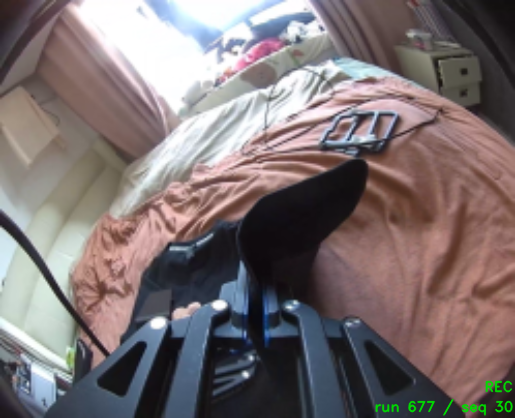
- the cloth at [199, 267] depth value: 29.5 cm
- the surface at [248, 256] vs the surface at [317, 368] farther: the surface at [248, 256]
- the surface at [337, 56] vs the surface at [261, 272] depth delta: 72.0 cm
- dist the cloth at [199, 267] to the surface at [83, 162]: 151.8 cm
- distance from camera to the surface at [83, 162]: 110.1 cm
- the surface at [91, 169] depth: 114.1 cm
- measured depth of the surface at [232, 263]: 27.4 cm
